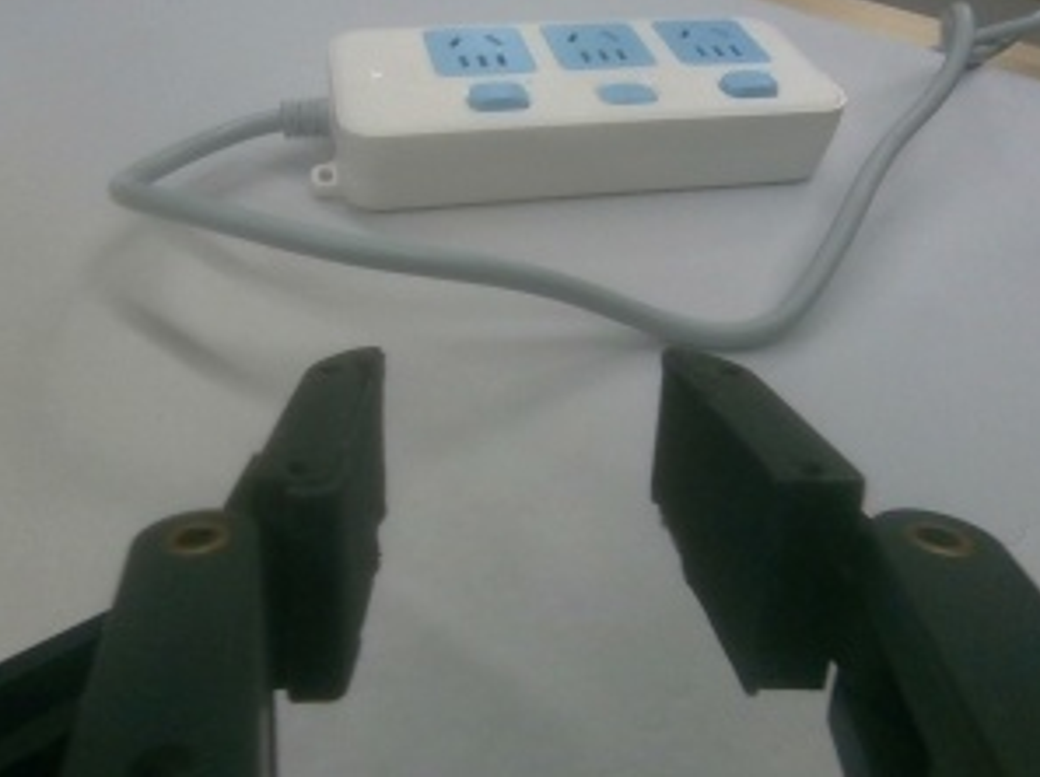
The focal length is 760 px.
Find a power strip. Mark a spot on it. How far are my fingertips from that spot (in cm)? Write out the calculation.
Where the fingertips would meet: at (514, 401), depth ≈ 11.2 cm
Power strip: at (495, 113), depth ≈ 23.2 cm
Ahead = object depth - fingertip depth = 23.2 - 11.2 = 12.0 cm
Right of the fingertips ≈ 0.4 cm
Down from the fingertips ≈ -8.0 cm
Straight-line distance = sqrt(ahead^2 + right^2 + down^2) = sqrt(12.0^2 + 0.4^2 + (-8.0)^2) = 14.4 cm
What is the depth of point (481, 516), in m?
0.17
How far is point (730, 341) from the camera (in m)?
0.20
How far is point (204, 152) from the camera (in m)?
0.24
